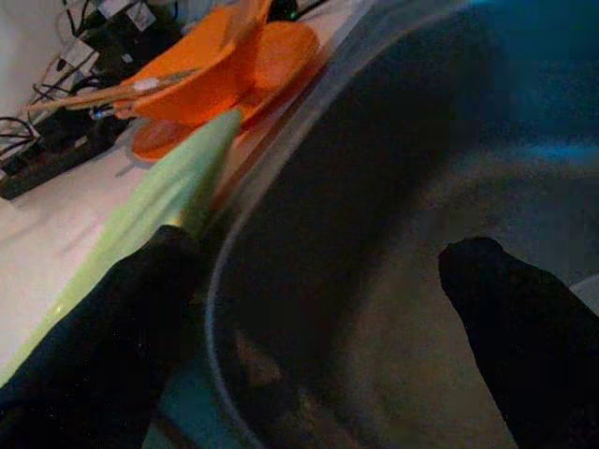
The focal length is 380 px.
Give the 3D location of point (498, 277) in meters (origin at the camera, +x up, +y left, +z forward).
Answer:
(-0.012, -0.042, 0.078)

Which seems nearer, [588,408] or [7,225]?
[588,408]

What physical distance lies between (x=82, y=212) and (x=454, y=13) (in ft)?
1.36

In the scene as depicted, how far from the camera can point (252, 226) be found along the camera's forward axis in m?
0.25

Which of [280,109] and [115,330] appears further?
[280,109]

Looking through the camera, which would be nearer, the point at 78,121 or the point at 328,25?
the point at 328,25

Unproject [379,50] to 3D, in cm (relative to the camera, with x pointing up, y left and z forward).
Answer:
(14.8, -7.0, 32.5)

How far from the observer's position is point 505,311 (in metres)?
0.07

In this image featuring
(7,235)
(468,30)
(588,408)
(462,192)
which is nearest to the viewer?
(588,408)

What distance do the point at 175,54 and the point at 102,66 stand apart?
0.948 ft

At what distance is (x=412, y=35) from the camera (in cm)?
32.3

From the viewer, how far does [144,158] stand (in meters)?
0.37

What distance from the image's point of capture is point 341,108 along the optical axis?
311 mm

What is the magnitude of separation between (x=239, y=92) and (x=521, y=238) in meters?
0.30

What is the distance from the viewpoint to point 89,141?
1.710ft

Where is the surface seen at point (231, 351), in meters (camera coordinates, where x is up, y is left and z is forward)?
(-0.071, 0.036, 0.200)

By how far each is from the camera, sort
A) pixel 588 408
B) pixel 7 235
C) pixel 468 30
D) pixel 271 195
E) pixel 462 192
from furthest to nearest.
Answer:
1. pixel 7 235
2. pixel 462 192
3. pixel 468 30
4. pixel 271 195
5. pixel 588 408

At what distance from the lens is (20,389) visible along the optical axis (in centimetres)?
5.5

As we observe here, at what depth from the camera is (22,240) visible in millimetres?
451

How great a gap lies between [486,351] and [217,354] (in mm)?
142

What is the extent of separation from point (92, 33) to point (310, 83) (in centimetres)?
48.1

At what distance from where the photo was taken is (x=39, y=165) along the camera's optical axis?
564 millimetres

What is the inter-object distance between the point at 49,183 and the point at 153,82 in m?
0.30
